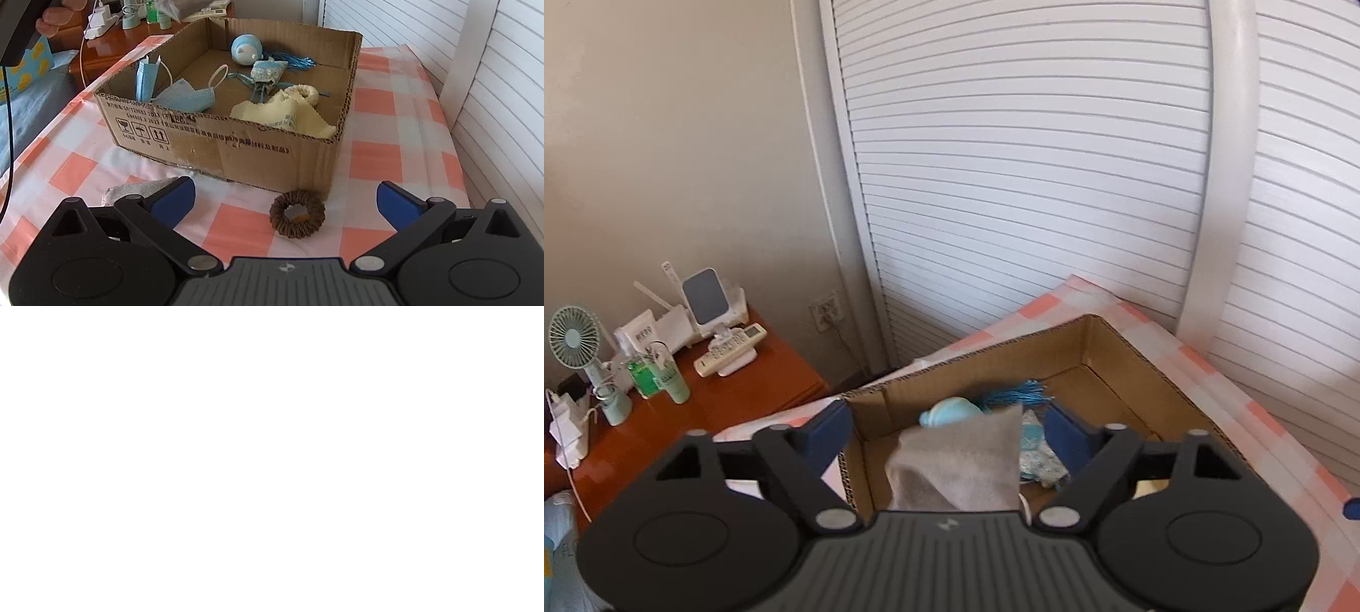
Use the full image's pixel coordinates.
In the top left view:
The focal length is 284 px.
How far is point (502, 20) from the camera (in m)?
0.257
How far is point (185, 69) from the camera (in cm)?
41.2
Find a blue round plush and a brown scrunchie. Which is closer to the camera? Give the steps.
Blue round plush: at (246, 49), depth ~ 39.5 cm
Brown scrunchie: at (297, 214), depth ~ 23.6 cm
Depths: 23.6 < 39.5
Closer to the camera: brown scrunchie
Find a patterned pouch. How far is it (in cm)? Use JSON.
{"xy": [268, 73], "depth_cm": 35.8}
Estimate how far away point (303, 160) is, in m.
0.220
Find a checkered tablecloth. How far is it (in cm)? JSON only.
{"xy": [388, 159], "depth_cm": 29.1}
